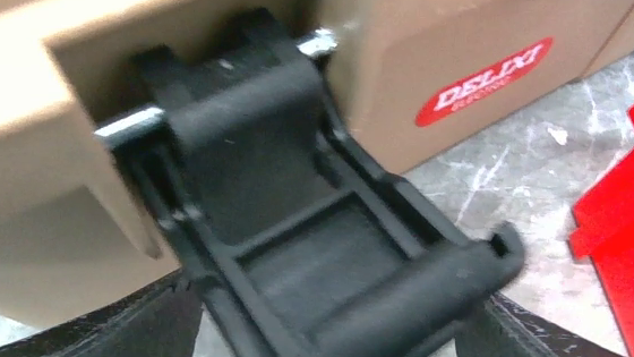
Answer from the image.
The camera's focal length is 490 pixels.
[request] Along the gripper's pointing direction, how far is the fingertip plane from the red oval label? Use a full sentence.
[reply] To be level with the red oval label, the gripper must still advance 4.0 in.
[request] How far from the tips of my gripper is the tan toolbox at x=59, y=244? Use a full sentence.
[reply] The gap from the gripper tips to the tan toolbox at x=59, y=244 is around 2.9 in.
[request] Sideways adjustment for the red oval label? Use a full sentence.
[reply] For the fingers to line up with the red oval label, the hand should shift 2.5 in to the right.
